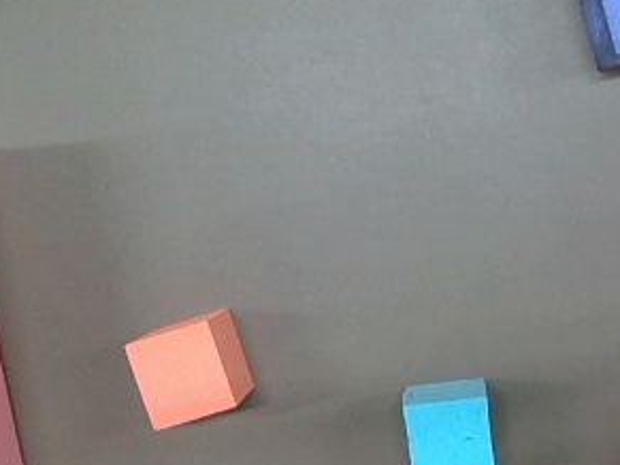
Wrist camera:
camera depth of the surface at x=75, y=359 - 0.64 m
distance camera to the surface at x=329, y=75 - 0.60 m
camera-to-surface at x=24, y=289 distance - 0.64 m
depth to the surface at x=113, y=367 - 0.64 m
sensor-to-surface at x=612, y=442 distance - 0.59 m
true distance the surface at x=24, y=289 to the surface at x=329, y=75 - 0.27 m
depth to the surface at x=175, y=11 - 0.62 m
